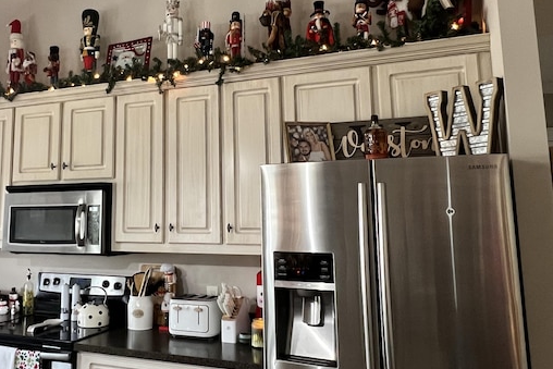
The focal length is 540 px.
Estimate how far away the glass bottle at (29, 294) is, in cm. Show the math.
Edge pixels: (28, 268), (28, 315)
True span ≈ 32.2 cm
Apparent span = 315 - 268 = 47 px
Distance = focal length · true span / apparent span = 540 · 32.2 / 47 = 370.0 cm
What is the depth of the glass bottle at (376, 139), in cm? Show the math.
Edge pixels: (374, 114), (377, 159)
True span ≈ 18.8 cm
Apparent span = √((377 - 374)² + (159 - 114)²) = 45 px
Distance = focal length · true span / apparent span = 540 · 18.8 / 45 = 225.6 cm
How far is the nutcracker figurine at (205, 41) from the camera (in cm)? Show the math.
Edge pixels: (205, 20), (203, 57)
True span ≈ 21.5 cm
Apparent span = √((205 - 203)² + (57 - 20)²) = 37 px
Distance = focal length · true span / apparent span = 540 · 21.5 / 37 = 313.8 cm
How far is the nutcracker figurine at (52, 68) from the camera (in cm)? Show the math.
Edge pixels: (55, 45), (51, 84)
True span ≈ 27.0 cm
Apparent span = √((55 - 51)² + (84 - 45)²) = 39 px
Distance = focal length · true span / apparent span = 540 · 27.0 / 39 = 373.8 cm
